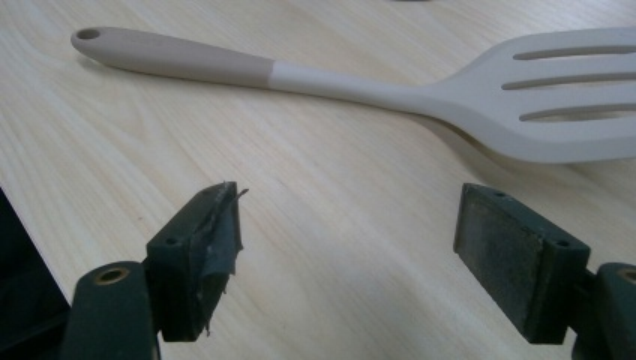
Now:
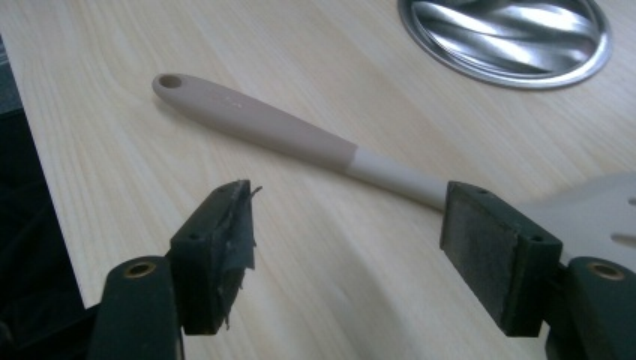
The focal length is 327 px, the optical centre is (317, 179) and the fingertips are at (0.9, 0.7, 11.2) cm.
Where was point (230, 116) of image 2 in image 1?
[151, 54]
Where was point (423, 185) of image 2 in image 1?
[343, 83]
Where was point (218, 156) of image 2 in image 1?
[148, 96]
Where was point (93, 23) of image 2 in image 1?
[2, 1]
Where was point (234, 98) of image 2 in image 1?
[151, 38]
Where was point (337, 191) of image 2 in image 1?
[265, 105]
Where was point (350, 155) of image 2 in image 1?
[269, 69]
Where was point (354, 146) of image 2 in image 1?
[271, 60]
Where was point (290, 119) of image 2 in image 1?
[209, 48]
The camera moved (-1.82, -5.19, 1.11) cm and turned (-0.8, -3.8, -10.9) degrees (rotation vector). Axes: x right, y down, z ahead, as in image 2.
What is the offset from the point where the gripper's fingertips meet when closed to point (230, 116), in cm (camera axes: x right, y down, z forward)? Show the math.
Same point in image 1: (151, 54)
Lens distortion: small
With the camera's turn undone = (151, 54) rotated by (0.8, 3.8, 10.9) degrees = (202, 26)
Shift in y = 26 - 116 = -90 px
Pixels from centre = 26 - 179 = -153 px
Depth = (focal length × move down - pixels from centre × move ahead) / shift = (327 × (-5.19) - (-153) × 1.11) / (-90) = (-1697.13 - (-169.83)) / (-90) = -1527.3 / (-90) = 17.0 cm
Right of the camera = (x - centre x) × depth / focal length = (230 - 317) × 17.0 / 327 = -4.5 cm
Down from the camera = (y - centre y) × depth / focal length = (116 - 179) × 17.0 / 327 = -3.3 cm
From the fingertips = (right, down, depth) - fingertips = (-4.5, -3.3, 17.0) - (0.9, 0.7, 11.2) = (-5.4, -4.0, 5.8) cm
Between the fingers? no
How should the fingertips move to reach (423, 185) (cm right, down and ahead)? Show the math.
Same point in image 1: (343, 83)
Lens distortion: small
With the camera's turn undone = (343, 83) rotated by (0.8, 3.8, 10.9) degrees = (383, 86)
Shift in y = 86 - 185 = -99 px
Pixels from centre = 86 - 179 = -93 px
Depth = (focal length × move down - pixels from centre × move ahead) / shift = (327 × (-5.19) - (-93) × 1.11) / (-99) = (-1697.13 - (-103.23)) / (-99) = -1593.9 / (-99) = 16.1 cm
Right of the camera = (x - centre x) × depth / focal length = (423 - 317) × 16.1 / 327 = 5.2 cm
Down from the camera = (y - centre y) × depth / focal length = (185 - 179) × 16.1 / 327 = 0.3 cm
From the fingertips = (right, down, depth) - fingertips = (5.2, 0.3, 16.1) - (0.9, 0.7, 11.2) = (4.3, -0.4, 4.9) cm
Between the fingers? no
